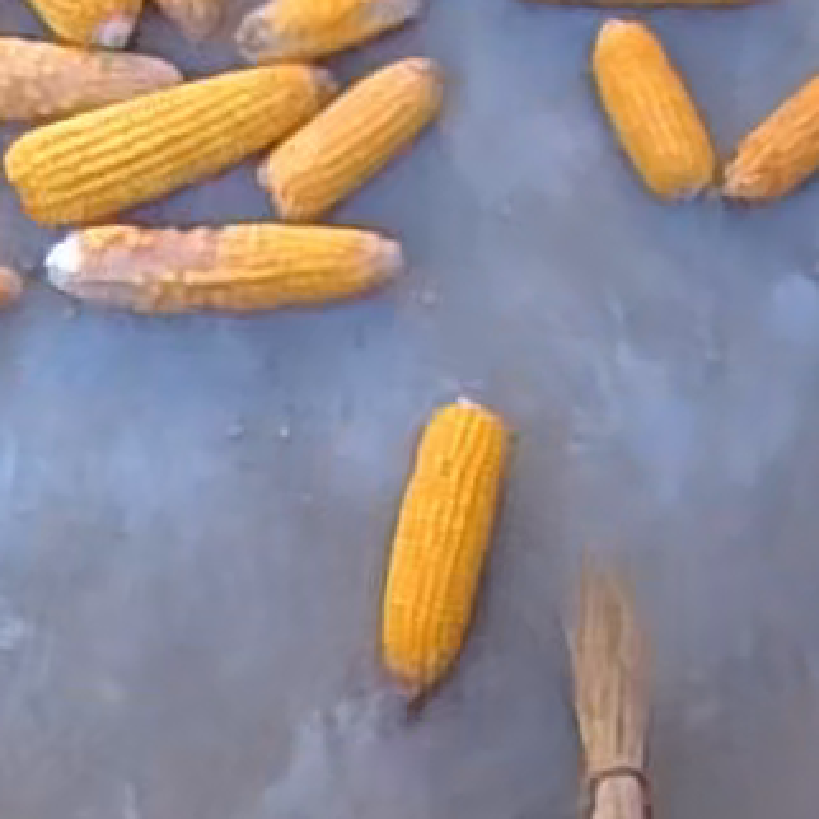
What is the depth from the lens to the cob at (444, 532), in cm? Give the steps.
Edge pixels: (474, 401), (404, 697)
Actual size parallel to the image plane ≈ 18.8 cm
Size in the image = √((474 - 404)² + (697 - 401)²) = 304 px
Focal length ≈ 1860 px
Depth = focal length · actual size / size in the image = 1860 · 18.8 / 304 = 115.0 cm
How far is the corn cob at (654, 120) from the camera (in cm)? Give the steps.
Edge pixels: (607, 21), (692, 198)
Actual size parallel to the image plane ≈ 12.7 cm
Size in the image = √((692 - 607)² + (198 - 21)²) = 196 px
Depth = focal length · actual size / size in the image = 1860 · 12.7 / 196 = 120.5 cm
